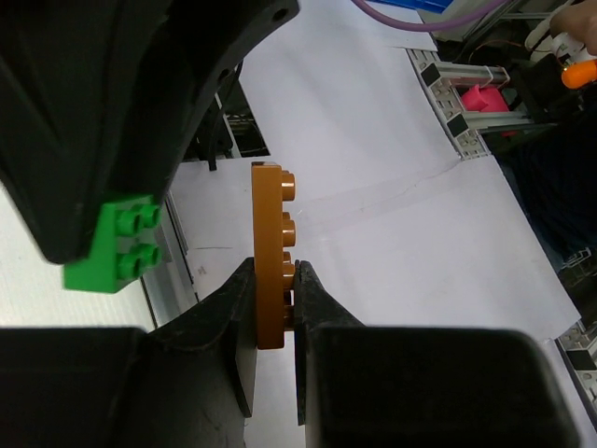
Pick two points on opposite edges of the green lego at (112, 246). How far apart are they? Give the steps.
Real size ≈ 3.2 cm
Endpoints: (112, 200), (112, 292)
Size in pixels = 292 - 200 = 92 px
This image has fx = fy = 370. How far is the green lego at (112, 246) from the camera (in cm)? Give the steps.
Depth = focal length * real size / size in pixels = 370 * 3.2 / 92 = 12.9 cm
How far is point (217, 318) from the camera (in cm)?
8.6
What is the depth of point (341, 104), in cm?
53.1
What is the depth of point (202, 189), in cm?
36.9
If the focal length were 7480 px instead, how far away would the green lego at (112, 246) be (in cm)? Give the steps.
Depth = focal length * real size / size in pixels = 7480 * 3.2 / 92 = 260.2 cm
